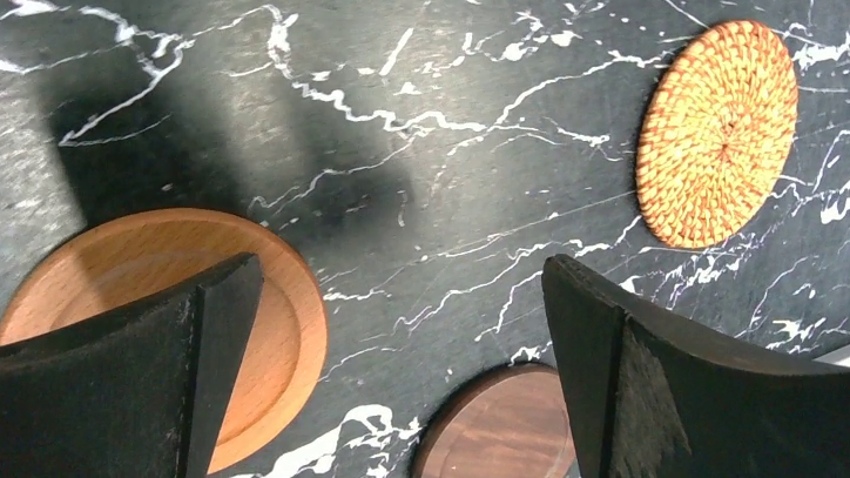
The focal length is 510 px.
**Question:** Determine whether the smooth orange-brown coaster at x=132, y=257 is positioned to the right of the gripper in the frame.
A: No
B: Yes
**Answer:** A

